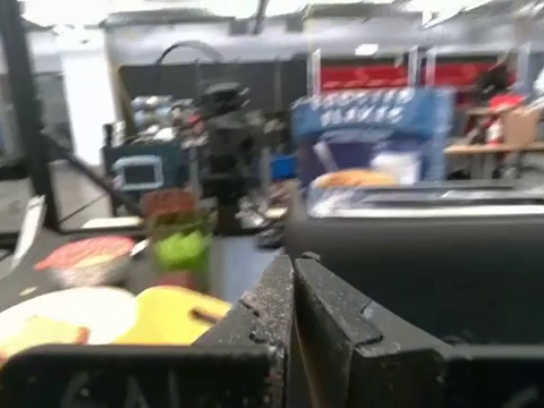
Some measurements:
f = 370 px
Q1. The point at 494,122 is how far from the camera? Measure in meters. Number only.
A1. 3.19

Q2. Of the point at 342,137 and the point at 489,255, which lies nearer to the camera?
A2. point at 489,255

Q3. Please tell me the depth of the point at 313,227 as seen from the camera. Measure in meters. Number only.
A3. 0.25

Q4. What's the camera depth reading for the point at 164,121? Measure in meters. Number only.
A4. 2.85

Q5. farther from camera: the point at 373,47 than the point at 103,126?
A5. yes

